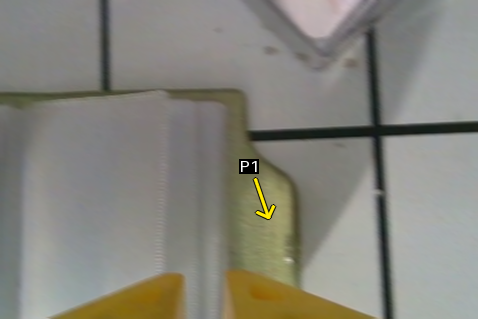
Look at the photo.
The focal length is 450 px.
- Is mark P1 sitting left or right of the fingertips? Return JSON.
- {"estimate": "right"}
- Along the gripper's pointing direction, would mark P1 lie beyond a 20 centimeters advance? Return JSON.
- {"estimate": false}
